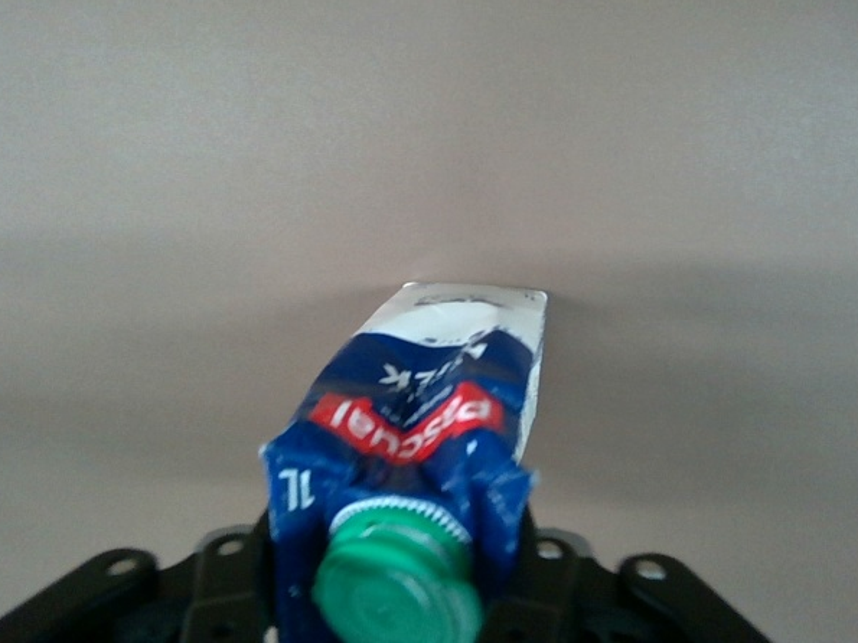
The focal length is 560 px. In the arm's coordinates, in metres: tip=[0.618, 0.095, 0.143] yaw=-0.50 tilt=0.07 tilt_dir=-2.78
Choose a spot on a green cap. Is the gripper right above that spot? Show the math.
Green cap: pixel (400, 577)
Going straight down, the gripper lands at: (435, 363)
Gap right in the picture ≈ 0.005 m, after correcting for the viewing angle (in raw pixels, the point is left of the landing spot)
Gap up in the picture ≈ 0.020 m, after correcting for the viewing angle (in raw pixels, the point is below the landing spot)
Picture right, in the arm's axes = (cos(yaw), sin(yaw)) = (cos(-0.50), sin(-0.50)) = (0.878, -0.479)
Picture up, in the arm's axes = (-sin(yaw), cos(yaw)) = (0.479, 0.878)
Move = gap right × picture right + gap up × picture up = 0.005 × (0.878, -0.479) + 0.020 × (0.479, 0.878) = (0.014, 0.015) m
Target = tip + move = (0.618, 0.095) + (0.014, 0.015) = (0.632, 0.110) m
Distance to move = √(0.014² + 0.015²) = 0.021 m
Lined up (within 0.02 m)? 0.021 ≥ 0.02, so no
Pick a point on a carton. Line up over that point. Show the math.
Carton: pixel (427, 413)
Going straight down, the gripper lands at: (435, 363)
Gap right in the picture ≈ 0.008 m
Gap up in the picture ≈ 0.040 m, after correcting for the viewing angle (in raw pixels, the point is below the landing spot)
Picture right, in the arm's axes = (cos(yaw), sin(yaw)) = (cos(-0.50), sin(-0.50)) = (0.878, -0.479)
Picture up, in the arm's axes = (-sin(yaw), cos(yaw)) = (0.479, 0.878)
Move = gap right × picture right + gap up × picture up = 0.008 × (0.878, -0.479) + 0.040 × (0.479, 0.878) = (0.026, 0.031) m
Target = tip + move = (0.618, 0.095) + (0.026, 0.031) = (0.644, 0.126) m
Distance to move = √(0.026² + 0.031²) = 0.040 m
Lined up to begin with (within 0.02 m)? 0.040 ≥ 0.02, so no
